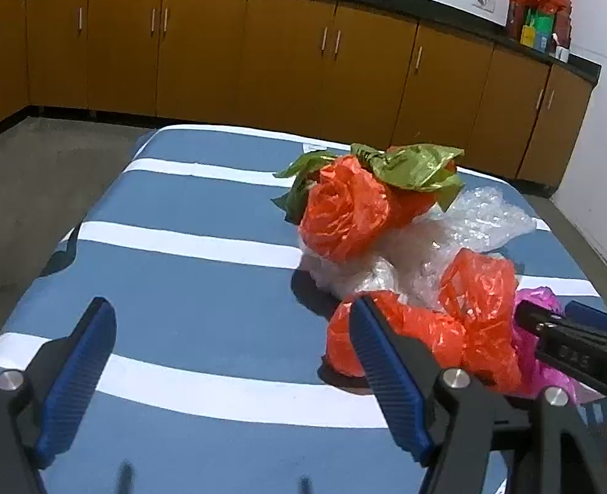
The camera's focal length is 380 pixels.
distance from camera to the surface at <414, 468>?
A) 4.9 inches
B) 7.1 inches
B
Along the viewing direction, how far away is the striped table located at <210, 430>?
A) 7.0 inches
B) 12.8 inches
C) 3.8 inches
A
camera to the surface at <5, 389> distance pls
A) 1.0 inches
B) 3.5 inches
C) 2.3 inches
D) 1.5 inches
C
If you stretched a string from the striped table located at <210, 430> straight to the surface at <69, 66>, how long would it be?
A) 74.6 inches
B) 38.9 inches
A
